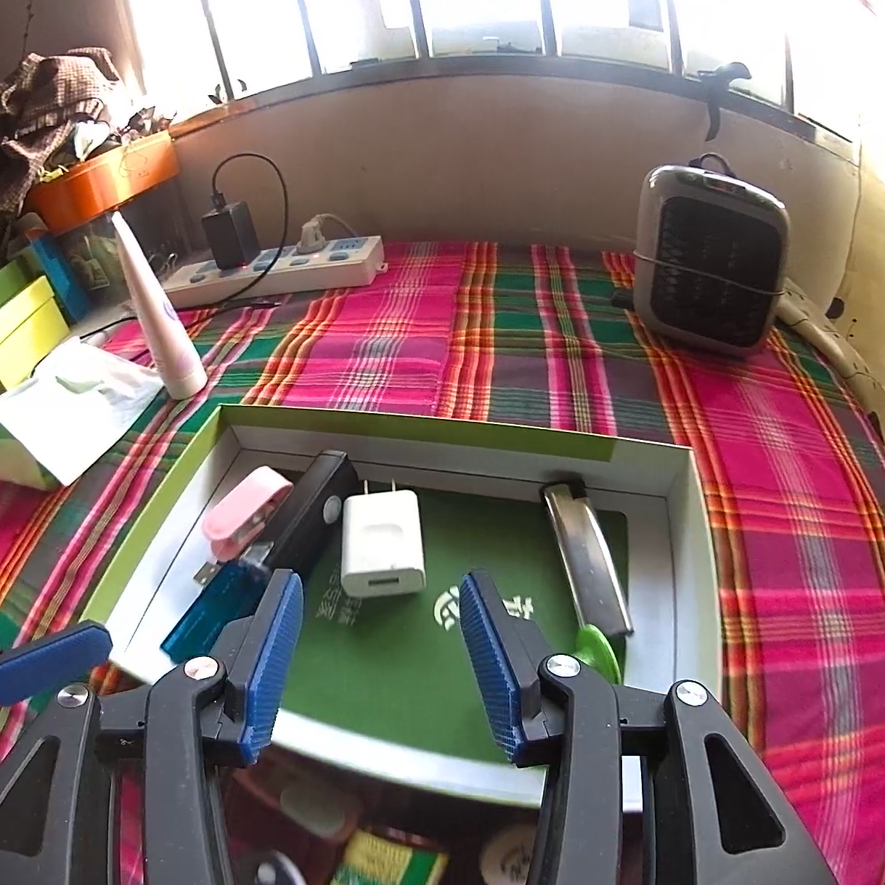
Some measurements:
If you edit the photo so the power strip and the metal lighter trade places, would the power strip then be on the right or left of the metal lighter?
(A) right
(B) left
-> A
Of the statements the power strip is nearer or the black bar is nearer, regarding closeness to the lens, which one holds?
(A) the black bar is nearer
(B) the power strip is nearer
-> A
Which of the white charger or the power strip leaves more empty space between itself and the bottom of the image?
(A) the power strip
(B) the white charger
-> A
Assuming the power strip and the metal lighter were identical in real size, which would cover fewer pixels, the power strip or the metal lighter?
(A) the power strip
(B) the metal lighter
-> A
After a horizontal flip of the image, would the black bar sit on the left side of the metal lighter?
(A) yes
(B) no
-> B
A curtain is raised over the photo from its bottom edge. Which of the metal lighter or the power strip gets covered first?
(A) the power strip
(B) the metal lighter
-> B
